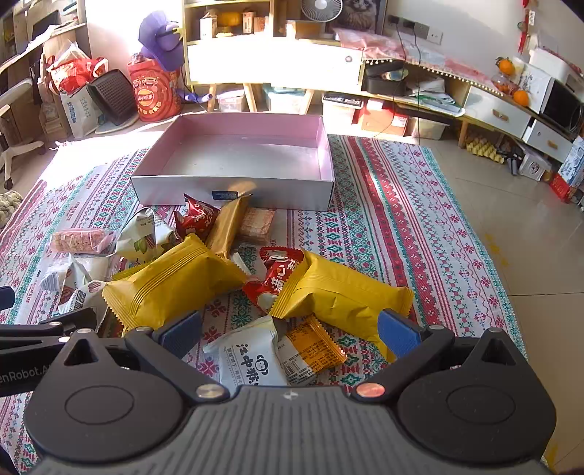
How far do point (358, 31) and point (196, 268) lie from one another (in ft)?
4.102

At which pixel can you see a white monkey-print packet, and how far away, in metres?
(252, 358), 0.177 metres

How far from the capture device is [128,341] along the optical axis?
7.3cm

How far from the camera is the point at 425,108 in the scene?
3.197ft

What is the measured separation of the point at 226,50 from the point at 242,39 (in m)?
0.083

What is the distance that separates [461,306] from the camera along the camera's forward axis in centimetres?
24.0

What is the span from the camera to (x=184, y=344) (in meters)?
0.100

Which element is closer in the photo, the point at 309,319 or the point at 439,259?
the point at 309,319

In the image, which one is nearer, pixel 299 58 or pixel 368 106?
pixel 299 58

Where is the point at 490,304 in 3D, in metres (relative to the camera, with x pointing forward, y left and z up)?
(0.240, -0.227, -0.063)

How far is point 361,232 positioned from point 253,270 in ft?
0.422

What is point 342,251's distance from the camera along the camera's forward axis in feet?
0.922

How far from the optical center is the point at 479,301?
9.58 inches

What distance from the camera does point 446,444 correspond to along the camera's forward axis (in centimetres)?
3.4

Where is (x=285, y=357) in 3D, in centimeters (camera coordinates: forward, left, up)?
(19.2, 0.3, -8.1)

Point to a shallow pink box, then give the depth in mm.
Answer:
(234, 190), 293 mm

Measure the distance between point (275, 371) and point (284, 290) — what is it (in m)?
0.068

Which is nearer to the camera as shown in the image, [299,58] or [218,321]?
[218,321]

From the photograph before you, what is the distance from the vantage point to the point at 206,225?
0.263 metres
